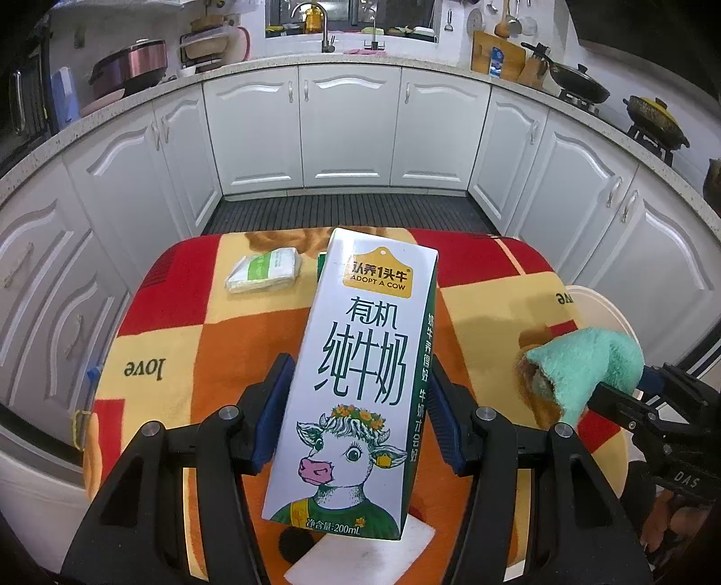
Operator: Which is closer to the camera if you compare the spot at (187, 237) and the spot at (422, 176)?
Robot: the spot at (187, 237)
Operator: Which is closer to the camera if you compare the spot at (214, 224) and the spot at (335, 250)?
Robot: the spot at (335, 250)
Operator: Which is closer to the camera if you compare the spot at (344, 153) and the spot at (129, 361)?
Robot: the spot at (129, 361)
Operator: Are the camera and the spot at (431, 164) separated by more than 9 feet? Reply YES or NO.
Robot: NO
